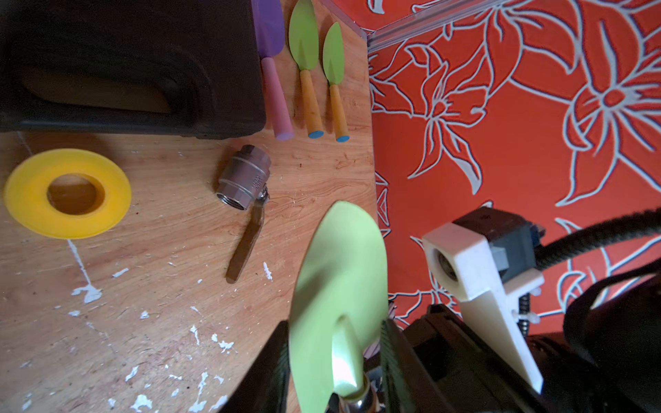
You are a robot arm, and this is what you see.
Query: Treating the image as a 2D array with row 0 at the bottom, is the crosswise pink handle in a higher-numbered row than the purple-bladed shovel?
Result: No
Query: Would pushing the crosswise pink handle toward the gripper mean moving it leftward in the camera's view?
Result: No
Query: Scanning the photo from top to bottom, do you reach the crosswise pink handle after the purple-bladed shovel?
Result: Yes
